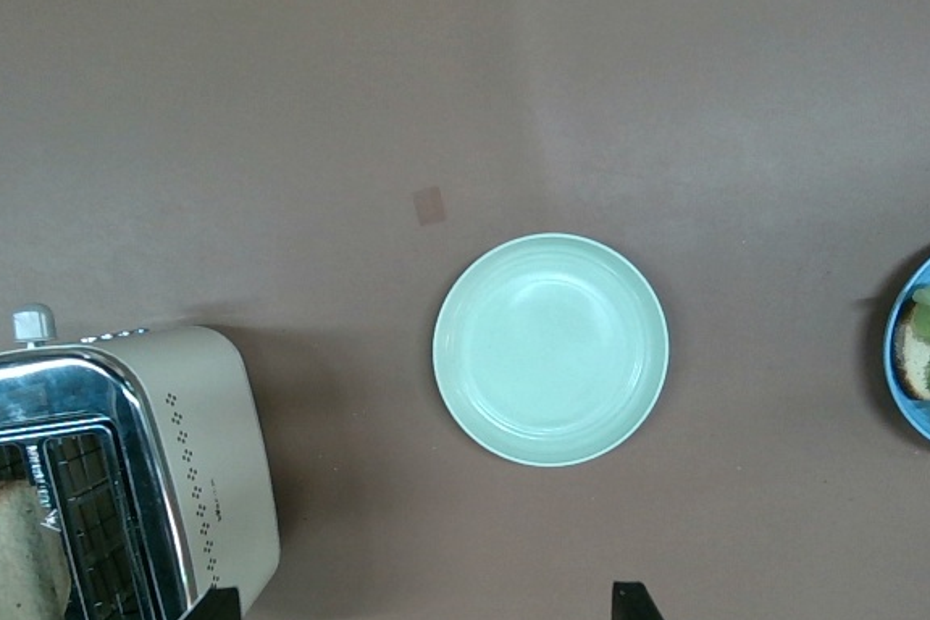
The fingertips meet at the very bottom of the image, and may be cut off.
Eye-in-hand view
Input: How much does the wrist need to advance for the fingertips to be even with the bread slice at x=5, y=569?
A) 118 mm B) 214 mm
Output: B)
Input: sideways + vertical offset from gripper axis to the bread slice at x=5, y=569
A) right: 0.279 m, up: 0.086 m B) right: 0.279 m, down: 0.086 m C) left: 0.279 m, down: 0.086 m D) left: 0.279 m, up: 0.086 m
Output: C)
